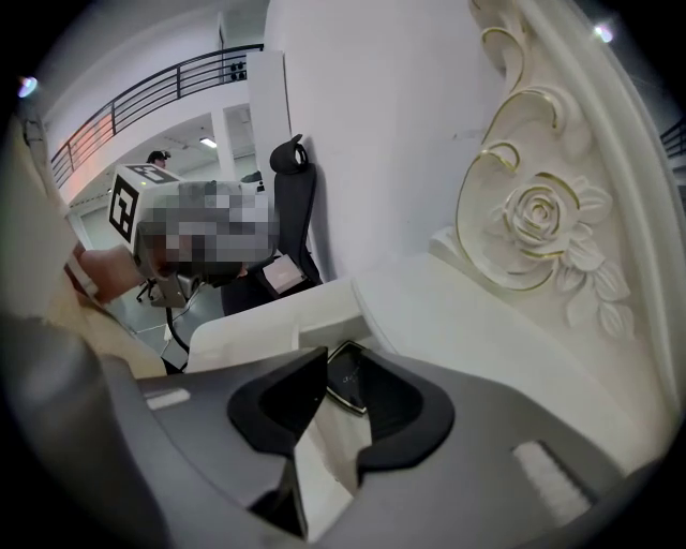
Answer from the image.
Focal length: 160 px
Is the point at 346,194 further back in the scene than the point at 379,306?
yes
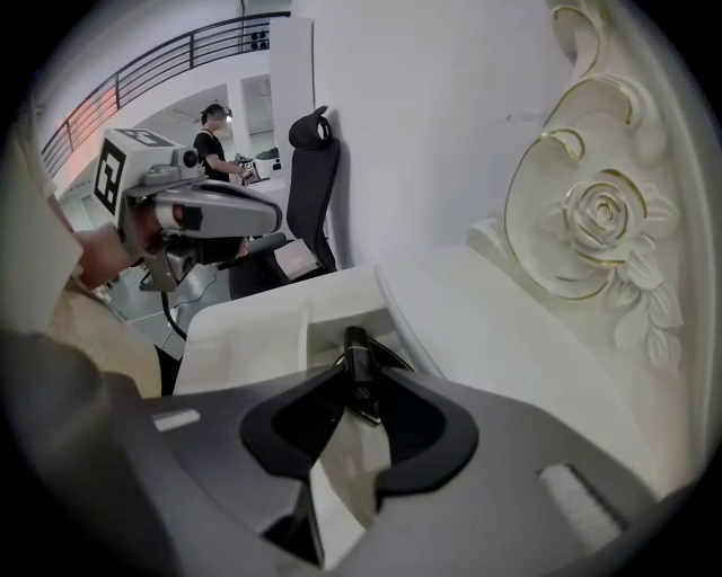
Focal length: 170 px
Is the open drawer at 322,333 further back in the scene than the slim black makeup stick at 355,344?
yes
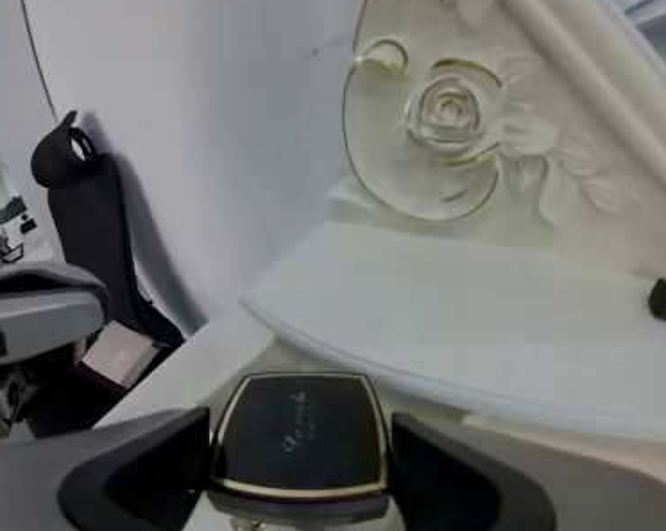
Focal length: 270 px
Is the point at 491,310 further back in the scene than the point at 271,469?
yes
